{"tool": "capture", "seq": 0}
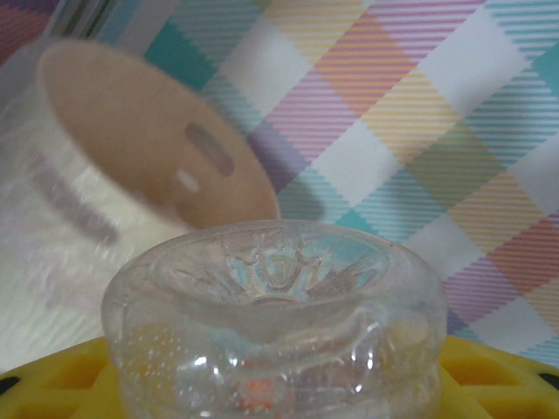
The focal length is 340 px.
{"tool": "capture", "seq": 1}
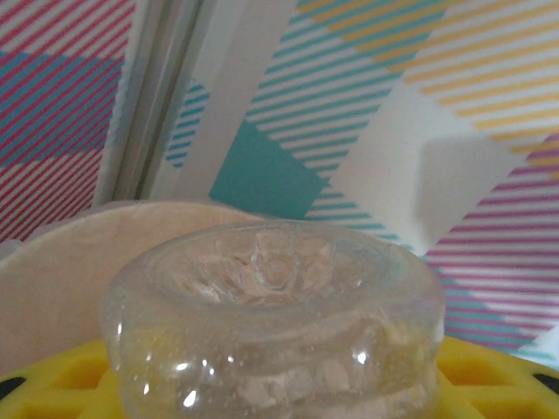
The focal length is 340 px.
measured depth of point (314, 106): 24.9 centimeters.
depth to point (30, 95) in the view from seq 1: 22.8 centimeters.
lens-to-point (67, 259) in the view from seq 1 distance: 16.8 centimeters.
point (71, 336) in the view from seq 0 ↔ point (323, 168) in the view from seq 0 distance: 35.1 centimeters.
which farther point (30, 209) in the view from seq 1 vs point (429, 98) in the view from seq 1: Point (30, 209) in the view from seq 1.
